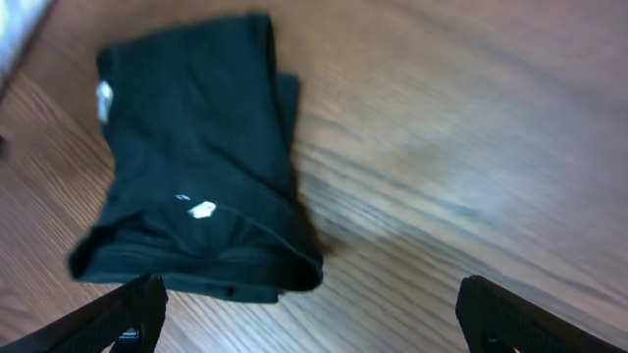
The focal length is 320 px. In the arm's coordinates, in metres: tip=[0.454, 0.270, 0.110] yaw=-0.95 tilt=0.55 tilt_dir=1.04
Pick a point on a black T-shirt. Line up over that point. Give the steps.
Black T-shirt: pixel (201, 225)
Where the gripper would land: (354, 241)
Gap right in the picture ≈ -0.095 m
Gap up in the picture ≈ 0.009 m
Picture right, in the arm's axes = (cos(yaw), sin(yaw)) = (cos(-0.95), sin(-0.95)) = (0.582, -0.813)
Picture up, in the arm's axes = (-sin(yaw), cos(yaw)) = (0.813, 0.582)
Move = gap right * picture right + gap up * picture up = -0.095 * (0.582, -0.813) + 0.009 * (0.813, 0.582) = (-0.048, 0.082) m
Target = tip + move = (0.454, 0.270) + (-0.048, 0.082) = (0.406, 0.352) m
Distance to move = sqrt((-0.048)^2 + 0.082^2) = 0.095 m
Lined up already (within 0.02 m)? 0.095 >= 0.02, so no
